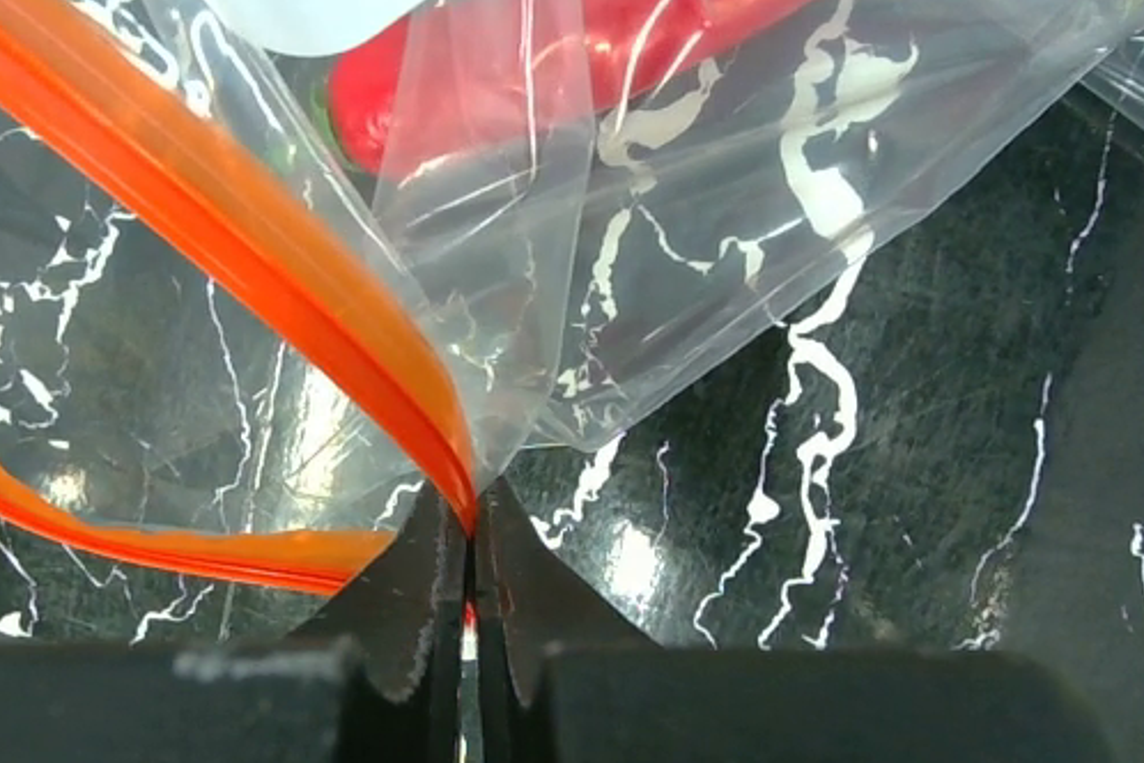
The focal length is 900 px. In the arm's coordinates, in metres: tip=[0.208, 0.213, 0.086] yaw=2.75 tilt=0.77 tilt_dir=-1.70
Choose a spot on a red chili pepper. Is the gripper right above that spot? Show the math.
Red chili pepper: pixel (667, 8)
Where the gripper would land: (546, 416)
Offset right in the image ≈ 0.028 m
Offset up in the image ≈ 0.089 m
Image right, in the arm's axes = (cos(yaw), sin(yaw)) = (cos(2.75), sin(2.75)) = (-0.924, 0.382)
Image up, in the arm's axes = (-sin(yaw), cos(yaw)) = (-0.382, -0.924)
Move = offset right × image right + offset up × image up = 0.028 × (-0.924, 0.382) + 0.089 × (-0.382, -0.924) = (-0.060, -0.072) m
Goal = tip + move = (0.208, 0.213) + (-0.060, -0.072) = (0.148, 0.141) m
Length of the move = √((-0.060)² + (-0.072)²) = 0.094 m
Lined up (within 0.02 m)? 0.094 ≥ 0.02, so no
